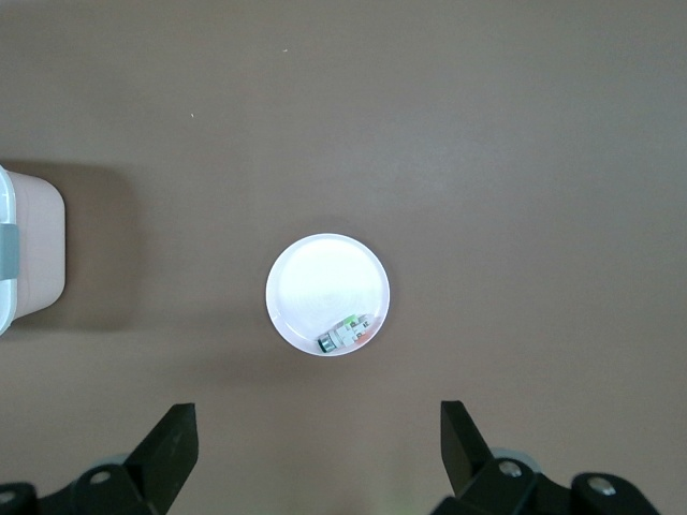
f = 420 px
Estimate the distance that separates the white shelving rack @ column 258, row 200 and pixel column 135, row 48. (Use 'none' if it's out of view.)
none
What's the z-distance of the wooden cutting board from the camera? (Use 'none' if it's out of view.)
none
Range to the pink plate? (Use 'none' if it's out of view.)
Roughly 63.3 centimeters.
